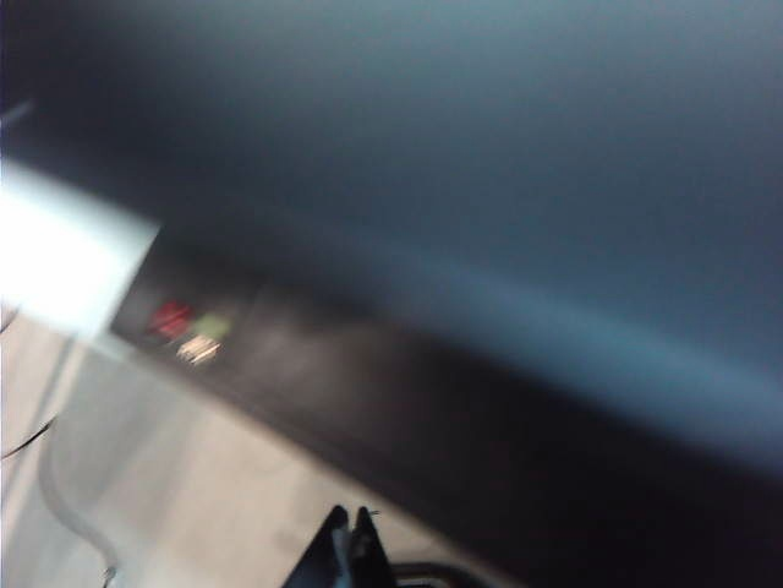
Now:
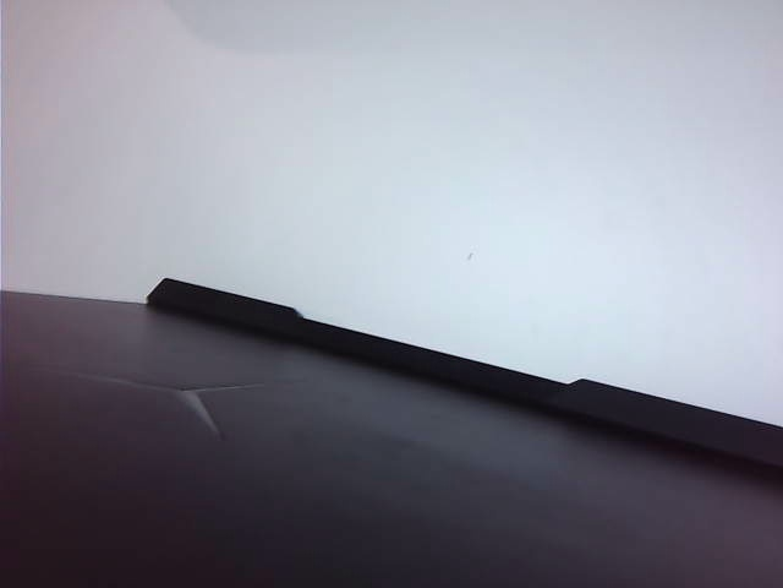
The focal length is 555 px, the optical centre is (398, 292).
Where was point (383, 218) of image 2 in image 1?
out of view
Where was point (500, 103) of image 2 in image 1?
out of view
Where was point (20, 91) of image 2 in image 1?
out of view
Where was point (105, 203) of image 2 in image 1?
out of view
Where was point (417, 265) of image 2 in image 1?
out of view
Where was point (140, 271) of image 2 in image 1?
out of view
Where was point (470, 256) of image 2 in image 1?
out of view
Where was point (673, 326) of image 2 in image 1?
out of view
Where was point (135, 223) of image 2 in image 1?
out of view
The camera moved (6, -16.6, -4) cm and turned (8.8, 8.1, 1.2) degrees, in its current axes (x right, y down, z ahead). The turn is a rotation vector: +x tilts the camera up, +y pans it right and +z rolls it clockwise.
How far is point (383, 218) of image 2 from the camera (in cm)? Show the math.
Match in image 1: out of view, so can't triangulate
Depth by eye ≈ 35.1 cm
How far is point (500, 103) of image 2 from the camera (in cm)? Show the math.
Match in image 1: out of view, so can't triangulate
Depth by eye ≈ 36.0 cm
